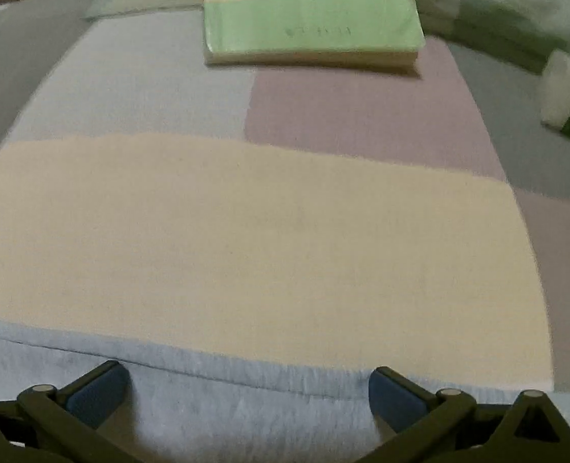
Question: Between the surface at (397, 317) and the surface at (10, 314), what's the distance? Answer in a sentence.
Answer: The segment joining the surface at (397, 317) and the surface at (10, 314) has a length of 17.8 cm.

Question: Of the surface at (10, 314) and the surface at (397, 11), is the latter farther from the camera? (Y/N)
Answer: Y

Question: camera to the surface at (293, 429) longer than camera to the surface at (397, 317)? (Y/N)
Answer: N

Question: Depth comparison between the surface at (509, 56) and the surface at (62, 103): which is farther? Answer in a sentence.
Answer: Of the surface at (509, 56) and the surface at (62, 103), the one farther from the camera is the surface at (509, 56).

